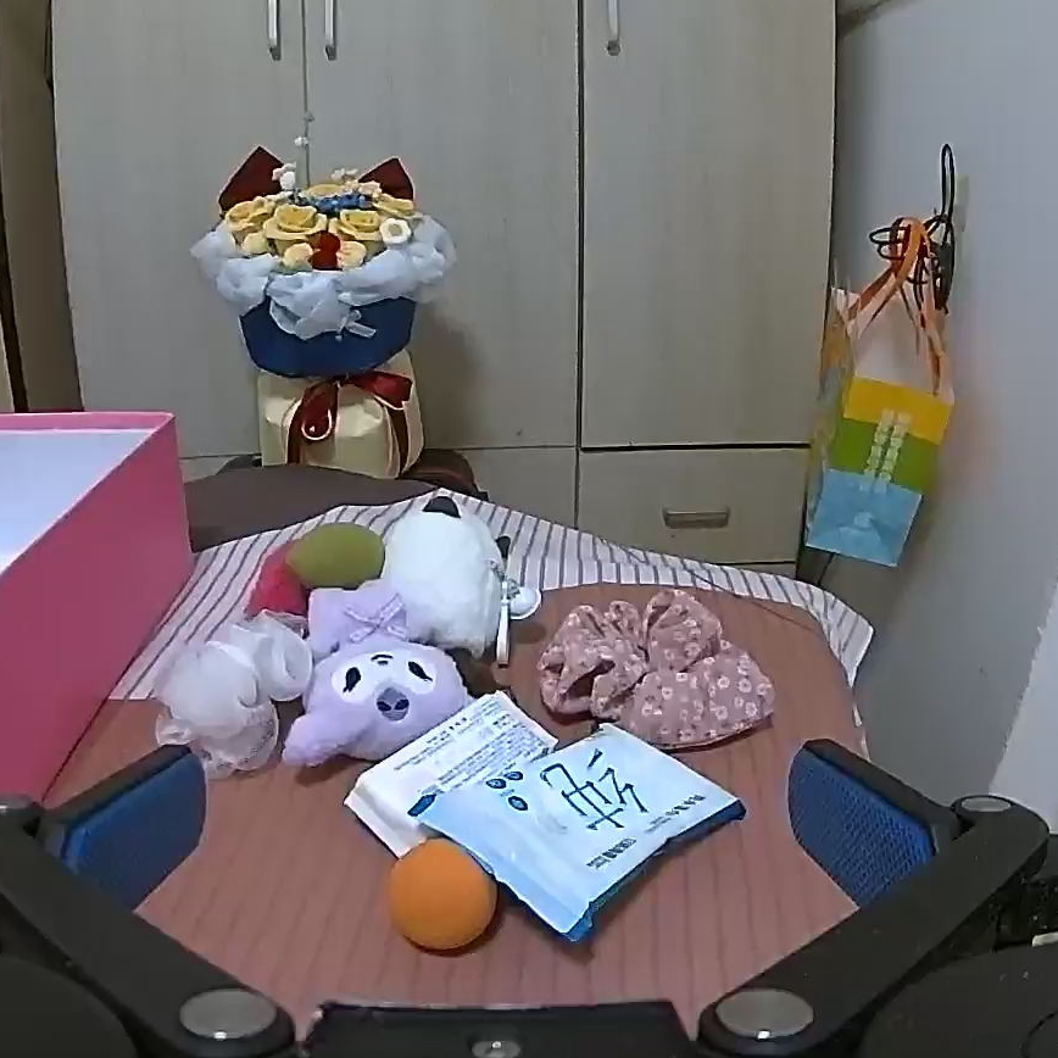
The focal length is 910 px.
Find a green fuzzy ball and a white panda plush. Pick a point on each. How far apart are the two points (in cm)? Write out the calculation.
Green fuzzy ball: pixel (343, 551), depth ≈ 47.5 cm
White panda plush: pixel (444, 562), depth ≈ 47.4 cm
Offset across the image ≈ 5.4 cm
Depth offset = 47.5 - 47.4 = 0.1 cm
Straight-line distance = √(offset across the image² + depth offset²) = √(5.4² + 0.1²) = 5.4 cm
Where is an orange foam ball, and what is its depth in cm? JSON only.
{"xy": [436, 887], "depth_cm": 30.8}
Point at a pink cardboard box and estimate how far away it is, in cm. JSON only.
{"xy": [51, 585], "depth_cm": 39.2}
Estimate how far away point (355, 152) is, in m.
1.08
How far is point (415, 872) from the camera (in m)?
0.31
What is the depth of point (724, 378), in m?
1.23
